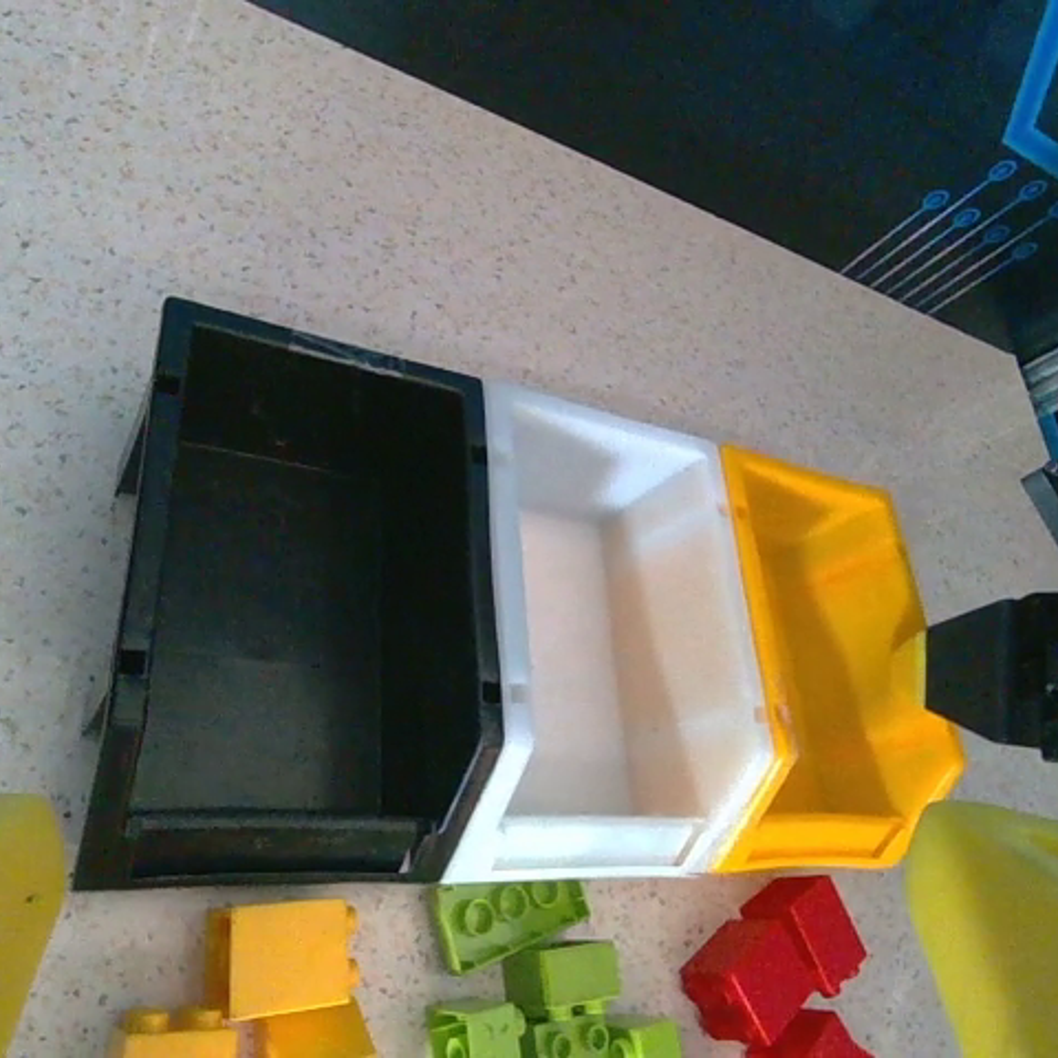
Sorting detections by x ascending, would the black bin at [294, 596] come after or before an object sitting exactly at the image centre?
before
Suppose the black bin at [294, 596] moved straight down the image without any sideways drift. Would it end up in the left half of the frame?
yes
